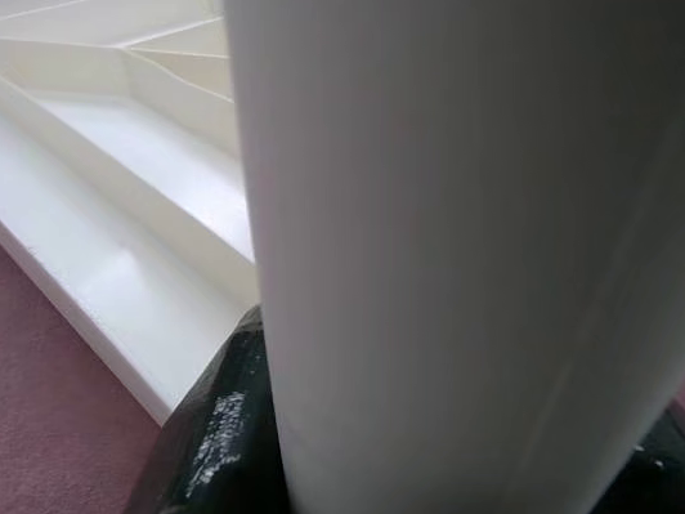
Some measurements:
1. depth from camera for the point at (106, 485)
around 0.163 m
2. i need the depth for the point at (473, 312)
around 0.052 m
3. When you look at this photo, can you tell me which of the two, the point at (240, 338) or the point at (516, 193), is positioned farther away from the camera that took it?
the point at (240, 338)
4. camera to the point at (437, 329) distance pls
around 0.054 m
5. I'm checking: the point at (232, 362) further than 0.15 m from the camera? Yes or no?
no
6. From the viewpoint of this shot, is the point at (573, 107) under 0.029 m away? Yes or no?
no
7. Checking: how far is the point at (232, 362) from the point at (106, 485)?
around 0.124 m
